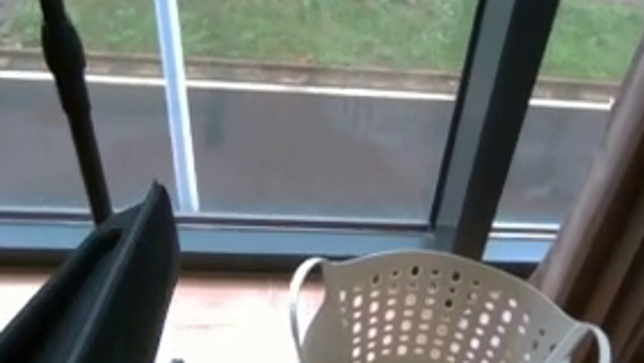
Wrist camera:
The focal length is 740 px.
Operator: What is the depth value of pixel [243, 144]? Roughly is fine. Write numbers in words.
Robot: One hundred forty-five centimetres
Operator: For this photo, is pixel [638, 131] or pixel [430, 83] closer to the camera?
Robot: Pixel [638, 131]
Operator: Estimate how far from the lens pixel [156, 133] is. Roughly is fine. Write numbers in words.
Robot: One hundred forty-one centimetres
